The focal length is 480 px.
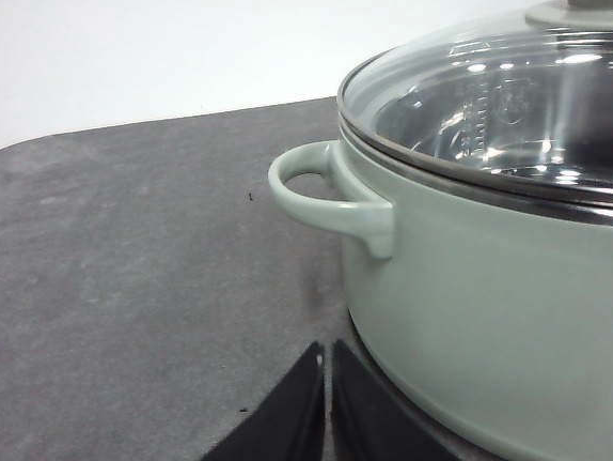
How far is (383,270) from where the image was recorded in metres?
0.198

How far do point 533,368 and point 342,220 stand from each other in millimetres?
84

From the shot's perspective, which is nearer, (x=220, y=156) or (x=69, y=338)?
(x=69, y=338)

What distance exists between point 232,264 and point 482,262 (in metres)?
0.255

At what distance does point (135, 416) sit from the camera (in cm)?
27.0

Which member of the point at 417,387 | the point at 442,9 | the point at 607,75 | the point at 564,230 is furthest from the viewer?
the point at 442,9

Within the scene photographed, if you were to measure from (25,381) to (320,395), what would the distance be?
0.891 feet

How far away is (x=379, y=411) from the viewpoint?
0.090 meters

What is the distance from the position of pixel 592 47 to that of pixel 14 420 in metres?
0.410

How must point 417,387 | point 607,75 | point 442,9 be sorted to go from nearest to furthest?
point 417,387 < point 607,75 < point 442,9

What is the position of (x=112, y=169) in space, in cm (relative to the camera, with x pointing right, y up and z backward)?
(-22.6, 7.1, -58.5)

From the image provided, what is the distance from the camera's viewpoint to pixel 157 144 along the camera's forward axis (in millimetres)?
644

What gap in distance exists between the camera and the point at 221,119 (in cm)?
70.5

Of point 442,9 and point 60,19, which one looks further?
point 442,9

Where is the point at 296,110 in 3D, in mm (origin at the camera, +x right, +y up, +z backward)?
(-14, 172, -700)

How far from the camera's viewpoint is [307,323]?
31.4 cm

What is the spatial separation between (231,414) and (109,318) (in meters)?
0.134

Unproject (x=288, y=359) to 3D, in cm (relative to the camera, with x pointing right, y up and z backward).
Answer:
(-1.0, -7.7, -28.8)

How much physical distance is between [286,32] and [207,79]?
0.130m

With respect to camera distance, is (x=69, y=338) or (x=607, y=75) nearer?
(x=607, y=75)

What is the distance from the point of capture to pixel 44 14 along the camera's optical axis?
25.34 inches

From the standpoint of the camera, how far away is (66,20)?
0.650 m

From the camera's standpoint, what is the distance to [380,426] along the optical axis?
8.4cm
